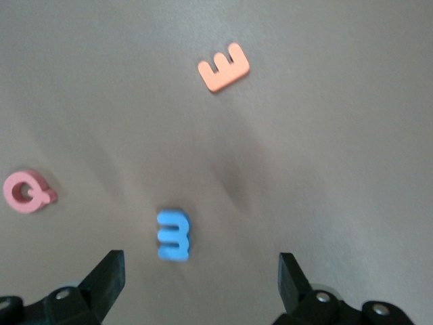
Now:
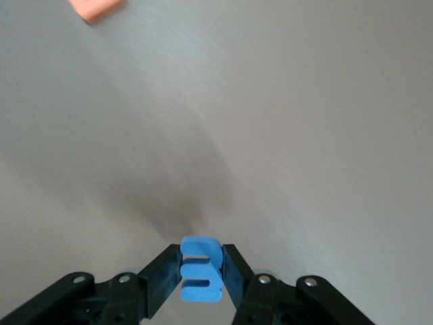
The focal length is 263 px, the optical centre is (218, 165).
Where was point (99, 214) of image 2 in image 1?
[207, 258]
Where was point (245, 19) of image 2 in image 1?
[361, 84]
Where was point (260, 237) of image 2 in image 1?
[356, 290]
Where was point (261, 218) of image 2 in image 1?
[359, 273]
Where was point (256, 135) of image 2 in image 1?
[362, 196]
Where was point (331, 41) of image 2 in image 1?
out of view
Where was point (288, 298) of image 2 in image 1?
on the gripper
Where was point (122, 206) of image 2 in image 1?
[228, 253]
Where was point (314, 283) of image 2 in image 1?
on the gripper
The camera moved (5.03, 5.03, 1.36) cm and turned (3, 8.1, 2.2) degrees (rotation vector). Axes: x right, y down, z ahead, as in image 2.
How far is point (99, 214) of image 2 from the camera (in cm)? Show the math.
In image 1: (207, 258)
Lens distortion: small
Corrected for the turn = (207, 258) rotated by (-3, -8.1, -2.2) degrees = (173, 276)
Parallax in x = 173 − 99 = 74 px
Pixels from centre = 173 − 218 = -45 px
Depth = (focal length × move right − pixels from centre × move ahead) ÷ parallax = (263 × 5.03 − (-45) × 1.36) ÷ 74 = (1322.89 − (-61.2)) ÷ 74 = 1384.09 ÷ 74 = 18.7 cm
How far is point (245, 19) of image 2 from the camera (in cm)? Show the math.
In image 1: (361, 84)
Lens distortion: small
Corrected for the turn = (361, 84) rotated by (-3, -8.1, -2.2) degrees = (312, 99)
Parallax in y = 99 − 19 = 80 px
Pixels from centre = 99 − 165 = -66 px
Depth = (focal length × move down − pixels from centre × move ahead) ÷ parallax = (263 × 5.03 − (-66) × 1.36) ÷ 80 = (1322.89 − (-89.76)) ÷ 80 = 1412.65 ÷ 80 = 17.7 cm
